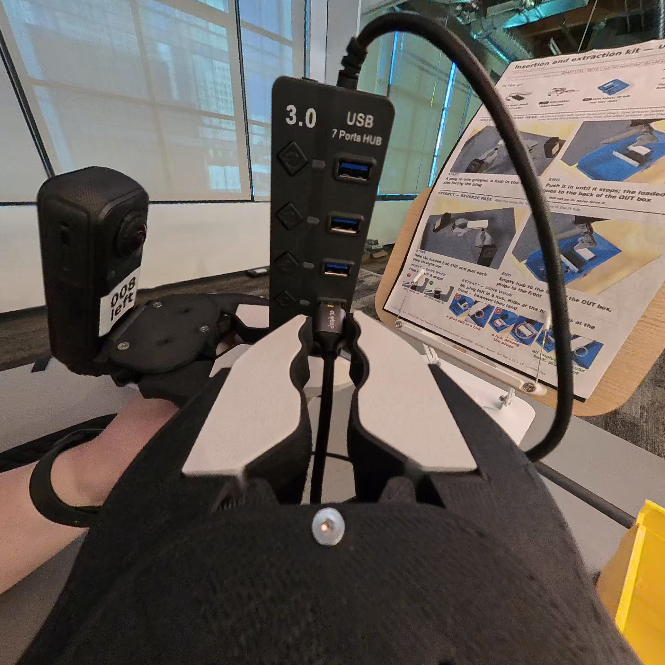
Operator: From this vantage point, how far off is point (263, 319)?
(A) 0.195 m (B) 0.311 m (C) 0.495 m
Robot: A
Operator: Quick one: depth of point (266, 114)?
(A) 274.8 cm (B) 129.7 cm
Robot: A
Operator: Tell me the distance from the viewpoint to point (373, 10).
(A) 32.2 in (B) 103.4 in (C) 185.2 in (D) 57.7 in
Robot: B
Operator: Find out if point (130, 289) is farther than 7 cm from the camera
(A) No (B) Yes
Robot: B
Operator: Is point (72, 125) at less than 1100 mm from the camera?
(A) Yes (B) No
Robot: B
